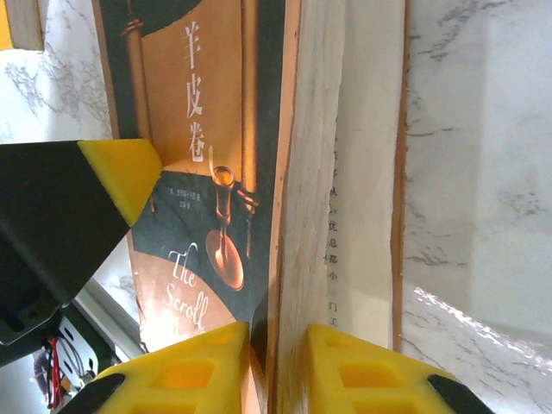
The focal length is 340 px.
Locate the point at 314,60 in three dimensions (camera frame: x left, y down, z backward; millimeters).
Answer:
(-11, -41, -93)

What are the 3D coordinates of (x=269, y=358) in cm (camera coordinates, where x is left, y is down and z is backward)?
(0.2, 4.1, -9.4)

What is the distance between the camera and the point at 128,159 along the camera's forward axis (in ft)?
0.44

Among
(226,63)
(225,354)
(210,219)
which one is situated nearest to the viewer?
(225,354)

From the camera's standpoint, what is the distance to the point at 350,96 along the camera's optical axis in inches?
4.37

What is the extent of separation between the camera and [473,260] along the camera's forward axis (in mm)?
99

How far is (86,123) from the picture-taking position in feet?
0.69

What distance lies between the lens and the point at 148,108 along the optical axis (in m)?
0.15

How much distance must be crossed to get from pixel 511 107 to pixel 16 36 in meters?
0.27

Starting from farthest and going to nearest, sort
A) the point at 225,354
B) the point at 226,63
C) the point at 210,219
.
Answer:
1. the point at 210,219
2. the point at 226,63
3. the point at 225,354

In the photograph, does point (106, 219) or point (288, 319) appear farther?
point (106, 219)

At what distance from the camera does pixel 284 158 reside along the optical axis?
0.10 m

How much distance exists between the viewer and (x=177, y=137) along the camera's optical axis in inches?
5.66

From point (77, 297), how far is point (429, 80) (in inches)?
11.29

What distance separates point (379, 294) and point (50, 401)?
350 mm

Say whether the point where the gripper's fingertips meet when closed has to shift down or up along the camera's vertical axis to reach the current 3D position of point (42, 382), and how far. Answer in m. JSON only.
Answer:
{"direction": "down", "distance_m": 0.129}

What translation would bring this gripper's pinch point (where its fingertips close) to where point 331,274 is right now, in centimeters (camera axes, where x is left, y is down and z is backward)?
(-2.0, -1.2, -3.5)

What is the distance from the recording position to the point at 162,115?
0.15 meters

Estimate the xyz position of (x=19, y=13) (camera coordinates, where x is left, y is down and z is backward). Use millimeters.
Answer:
(161, -123, -212)

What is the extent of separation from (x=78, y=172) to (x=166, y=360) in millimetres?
78

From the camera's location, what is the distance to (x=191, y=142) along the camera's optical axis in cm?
13.8

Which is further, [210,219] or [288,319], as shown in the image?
[210,219]

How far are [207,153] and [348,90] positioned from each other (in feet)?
0.19

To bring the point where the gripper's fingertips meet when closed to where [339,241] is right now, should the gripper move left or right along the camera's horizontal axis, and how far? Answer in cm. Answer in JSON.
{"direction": "right", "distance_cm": 2.3}

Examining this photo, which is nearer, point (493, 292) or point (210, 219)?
point (493, 292)

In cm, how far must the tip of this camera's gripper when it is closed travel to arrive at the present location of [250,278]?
3.4

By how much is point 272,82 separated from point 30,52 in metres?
0.23
